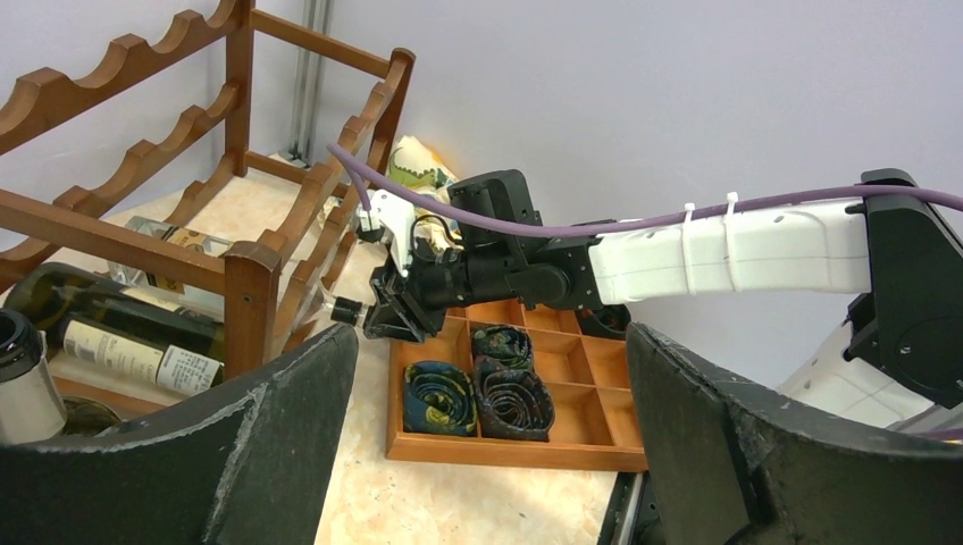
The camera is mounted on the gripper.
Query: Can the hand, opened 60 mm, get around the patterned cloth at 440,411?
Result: No
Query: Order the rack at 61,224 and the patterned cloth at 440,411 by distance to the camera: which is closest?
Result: The rack
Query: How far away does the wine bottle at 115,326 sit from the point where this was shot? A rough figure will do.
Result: 437 mm
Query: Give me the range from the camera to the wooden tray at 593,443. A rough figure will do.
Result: 595 mm
